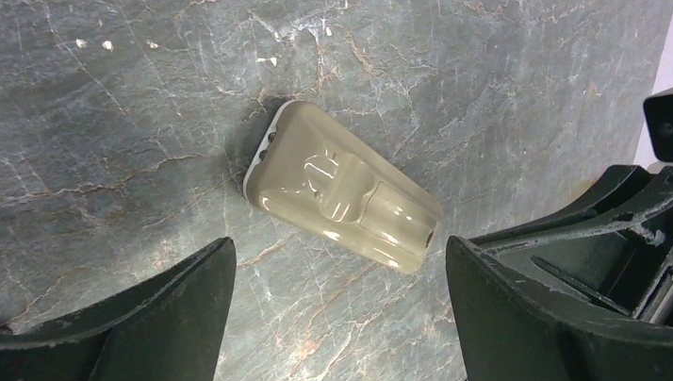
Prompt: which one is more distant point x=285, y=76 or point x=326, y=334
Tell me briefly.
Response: Point x=326, y=334 is further.

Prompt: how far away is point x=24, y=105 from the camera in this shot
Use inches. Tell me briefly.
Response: I'd say 4.7 inches.

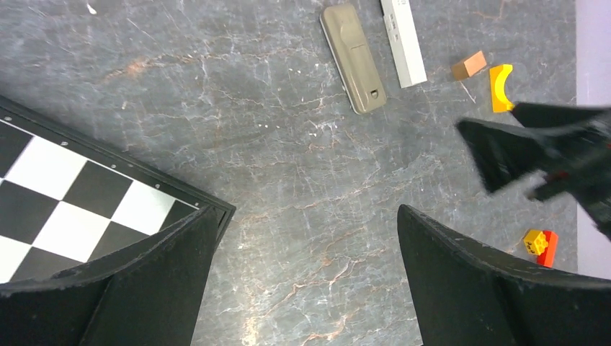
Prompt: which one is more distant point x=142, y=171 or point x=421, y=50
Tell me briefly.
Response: Point x=421, y=50 is further.

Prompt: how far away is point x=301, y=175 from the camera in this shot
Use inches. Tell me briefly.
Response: I'd say 14.2 inches.

